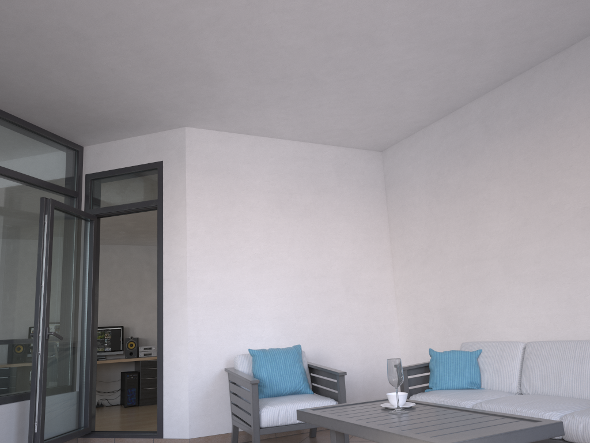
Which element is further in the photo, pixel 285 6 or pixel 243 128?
pixel 243 128

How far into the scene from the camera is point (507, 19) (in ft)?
11.3

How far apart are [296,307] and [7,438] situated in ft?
8.58

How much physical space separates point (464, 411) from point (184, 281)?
2.71 metres

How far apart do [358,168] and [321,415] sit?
133 inches

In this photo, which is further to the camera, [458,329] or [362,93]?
[458,329]

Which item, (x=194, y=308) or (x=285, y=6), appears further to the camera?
(x=194, y=308)

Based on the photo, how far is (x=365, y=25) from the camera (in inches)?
134

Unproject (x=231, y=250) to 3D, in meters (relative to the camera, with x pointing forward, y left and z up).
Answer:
(4.83, 0.60, -0.28)

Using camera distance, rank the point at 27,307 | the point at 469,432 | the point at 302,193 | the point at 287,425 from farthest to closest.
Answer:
the point at 302,193, the point at 27,307, the point at 287,425, the point at 469,432

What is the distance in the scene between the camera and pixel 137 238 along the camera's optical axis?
859 cm

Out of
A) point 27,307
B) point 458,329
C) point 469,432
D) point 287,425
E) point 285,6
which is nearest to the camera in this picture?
point 469,432

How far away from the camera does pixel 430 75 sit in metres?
4.15

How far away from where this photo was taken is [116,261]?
29.5ft

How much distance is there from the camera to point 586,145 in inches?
145

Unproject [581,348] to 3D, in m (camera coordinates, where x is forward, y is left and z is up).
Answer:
(3.43, -1.92, -0.85)

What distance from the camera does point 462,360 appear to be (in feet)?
13.5

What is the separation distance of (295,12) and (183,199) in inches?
84.8

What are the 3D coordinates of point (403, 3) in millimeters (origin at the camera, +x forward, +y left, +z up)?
(3207, -682, 1365)

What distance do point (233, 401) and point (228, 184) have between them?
6.53 ft

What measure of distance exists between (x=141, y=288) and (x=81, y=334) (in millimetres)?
4478

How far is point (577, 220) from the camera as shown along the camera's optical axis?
3.72 m

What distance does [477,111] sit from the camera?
15.2 ft
